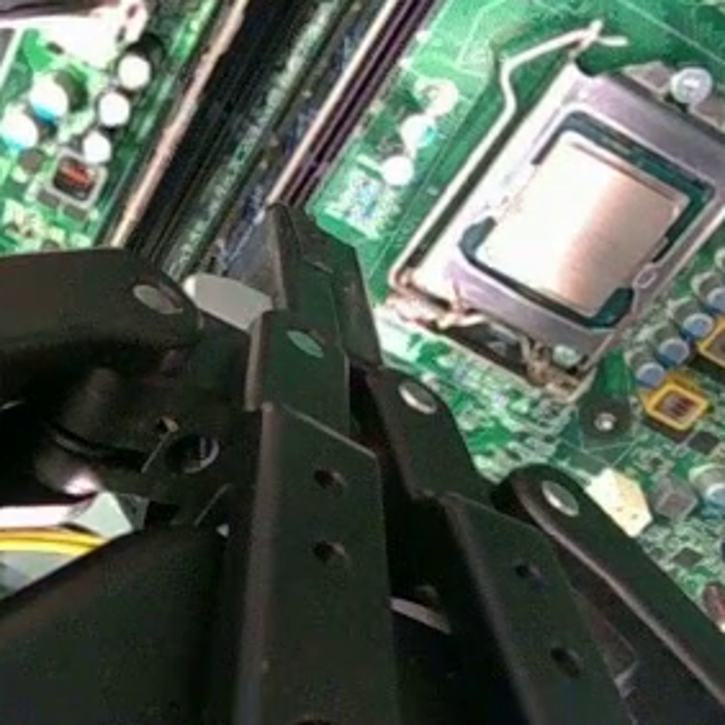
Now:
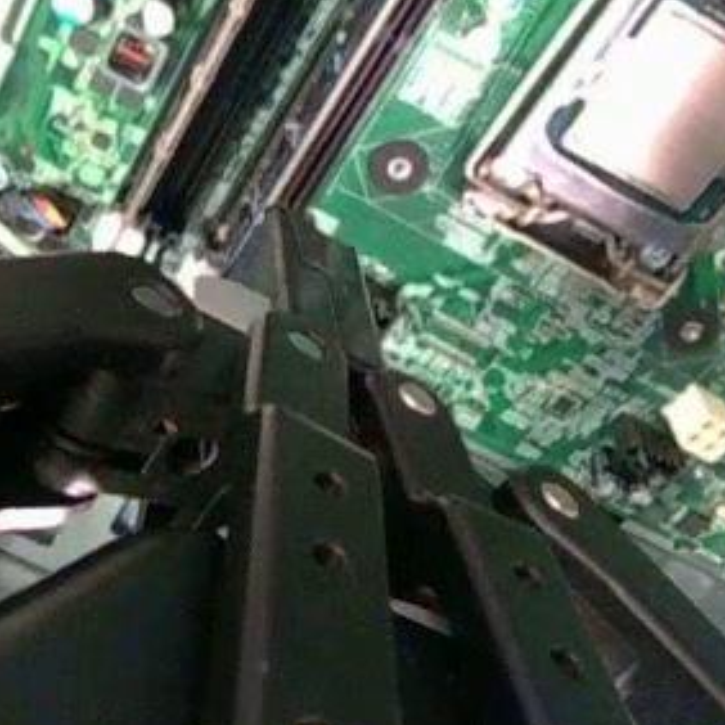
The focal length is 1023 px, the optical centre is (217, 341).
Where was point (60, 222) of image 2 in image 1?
hidden
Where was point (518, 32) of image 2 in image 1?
[432, 156]
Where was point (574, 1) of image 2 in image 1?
[483, 130]
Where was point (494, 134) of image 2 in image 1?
[414, 247]
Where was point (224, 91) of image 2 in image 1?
[165, 202]
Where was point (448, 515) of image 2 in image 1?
on the gripper
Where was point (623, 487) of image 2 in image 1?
hidden
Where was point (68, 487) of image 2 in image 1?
on the gripper
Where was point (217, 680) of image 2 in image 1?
on the gripper
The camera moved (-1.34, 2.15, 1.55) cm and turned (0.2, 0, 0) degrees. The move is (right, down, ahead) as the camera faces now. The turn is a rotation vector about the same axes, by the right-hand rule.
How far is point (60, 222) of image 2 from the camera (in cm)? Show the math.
In image 1: hidden, so can't triangulate
Depth ~ 22.2 cm
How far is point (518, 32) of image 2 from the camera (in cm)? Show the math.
In image 1: (432, 156)
Lens distortion: small
With the camera's turn undone = (432, 156) rotated by (-0.2, 0, 0) degrees = (432, 160)
Shift in y = 160 - 32 = 128 px
Pixels from centre = 160 - 341 = -181 px
Depth = (focal length * move down - pixels from centre * move ahead) / shift = (1023 * 2.15 - (-181) * 1.55) / 128 = (2199.45 - (-280.55)) / 128 = 2480 / 128 = 19.4 cm
